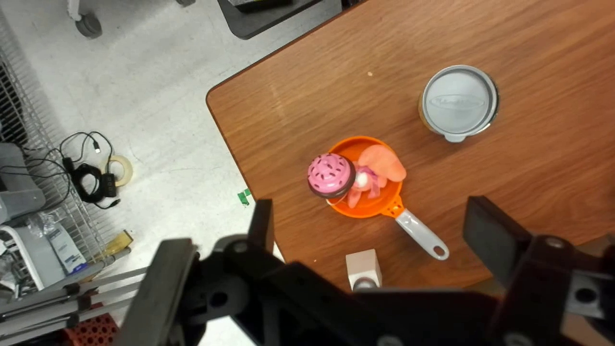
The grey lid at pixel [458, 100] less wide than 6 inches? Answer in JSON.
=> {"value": true}
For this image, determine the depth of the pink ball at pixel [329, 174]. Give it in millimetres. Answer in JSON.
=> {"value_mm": 340}
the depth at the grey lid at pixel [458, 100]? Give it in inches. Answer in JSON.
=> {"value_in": 13.0}
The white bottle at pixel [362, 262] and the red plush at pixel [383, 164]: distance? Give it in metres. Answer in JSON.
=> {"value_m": 0.111}
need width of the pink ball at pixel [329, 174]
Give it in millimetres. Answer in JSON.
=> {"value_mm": 47}
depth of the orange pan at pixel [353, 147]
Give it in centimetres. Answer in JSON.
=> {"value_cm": 39.3}
